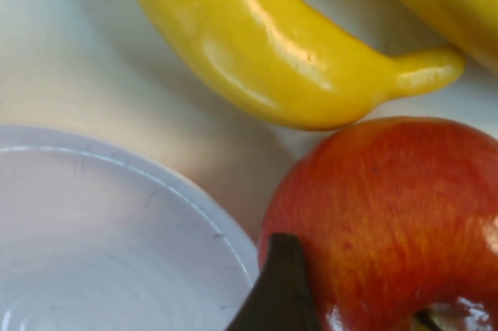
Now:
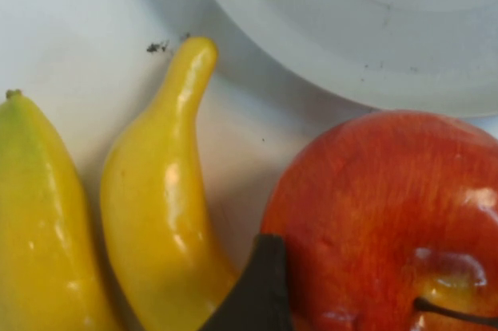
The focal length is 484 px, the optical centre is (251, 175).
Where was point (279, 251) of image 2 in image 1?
on the gripper
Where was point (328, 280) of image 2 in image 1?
moved
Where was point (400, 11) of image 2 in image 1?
out of view
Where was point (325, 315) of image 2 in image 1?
moved
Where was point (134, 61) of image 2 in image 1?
out of view
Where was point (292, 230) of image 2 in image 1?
moved
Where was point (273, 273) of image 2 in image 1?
on the gripper
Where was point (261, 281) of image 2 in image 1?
on the gripper
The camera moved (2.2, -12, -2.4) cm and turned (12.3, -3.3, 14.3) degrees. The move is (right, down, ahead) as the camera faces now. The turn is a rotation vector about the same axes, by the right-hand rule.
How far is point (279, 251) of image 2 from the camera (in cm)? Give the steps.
In image 1: it moves with the camera, so can't triangulate
Depth ≈ 9.9 cm
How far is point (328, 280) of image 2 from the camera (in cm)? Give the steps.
In image 1: it moved, so can't triangulate
Depth ≈ 9.6 cm
